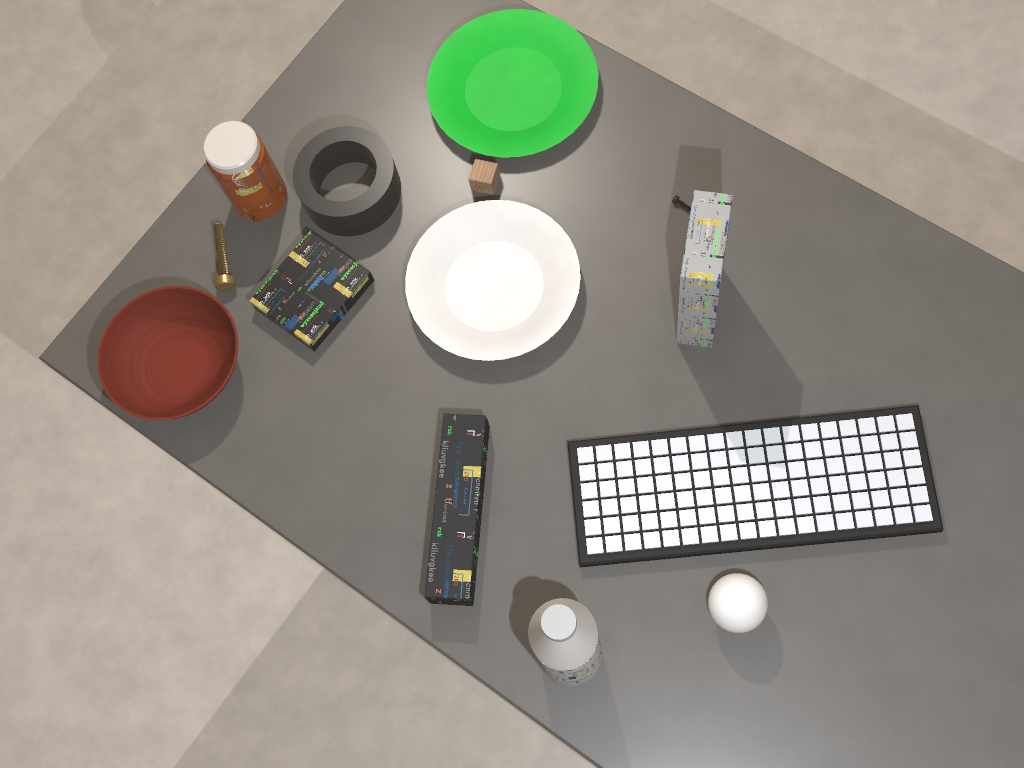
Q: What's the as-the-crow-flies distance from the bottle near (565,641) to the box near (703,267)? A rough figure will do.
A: 0.4 meters or so.
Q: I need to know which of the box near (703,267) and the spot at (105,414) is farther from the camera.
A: the spot at (105,414)
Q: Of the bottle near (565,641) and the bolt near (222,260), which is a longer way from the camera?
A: The bolt.
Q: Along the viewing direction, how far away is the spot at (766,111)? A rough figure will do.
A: Estimated at 2.4 meters.
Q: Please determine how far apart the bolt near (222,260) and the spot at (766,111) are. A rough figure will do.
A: About 1.3 meters, straight-line.
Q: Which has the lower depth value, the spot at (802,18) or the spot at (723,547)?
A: That would be the spot at (723,547).
